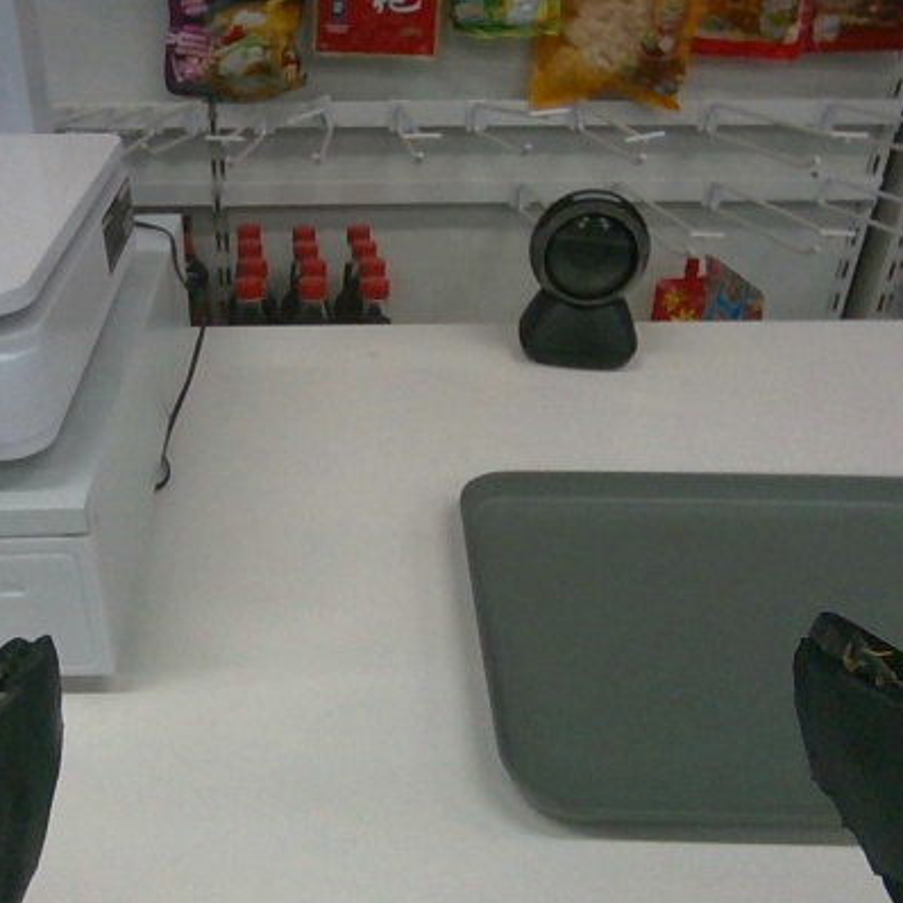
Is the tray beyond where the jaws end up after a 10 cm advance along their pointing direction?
Yep
